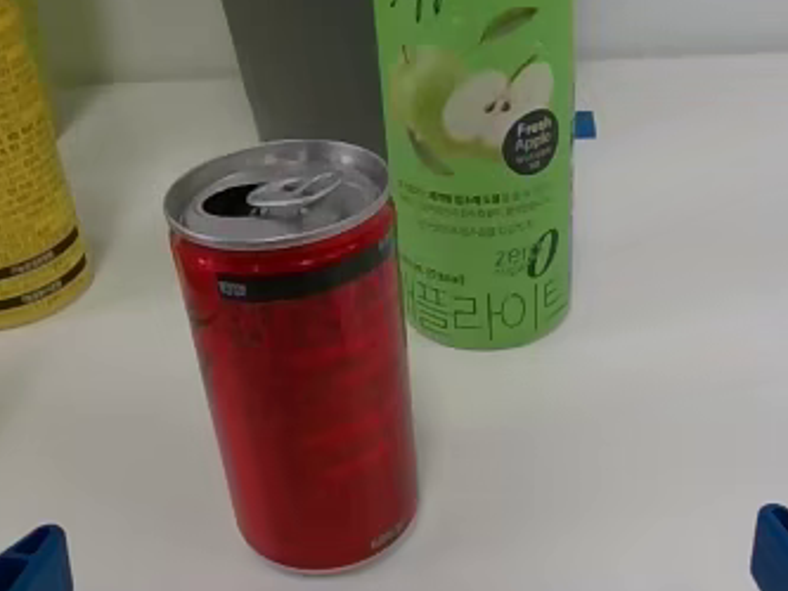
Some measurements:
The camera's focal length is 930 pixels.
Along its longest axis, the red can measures 11 centimeters.
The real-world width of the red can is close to 5 centimeters.
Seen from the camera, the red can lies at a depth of 21 centimeters.
